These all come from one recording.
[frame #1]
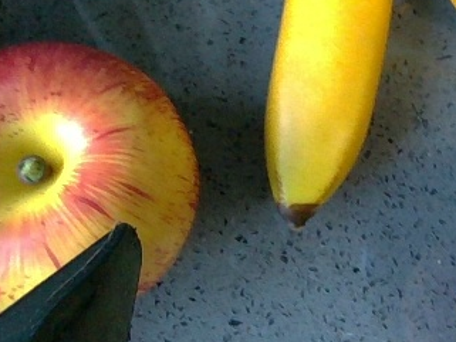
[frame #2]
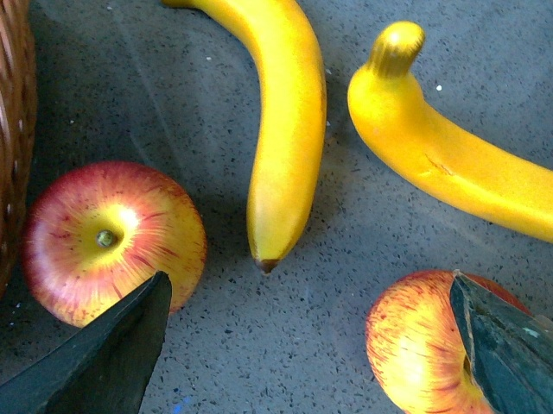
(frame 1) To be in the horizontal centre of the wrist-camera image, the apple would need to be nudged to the right.
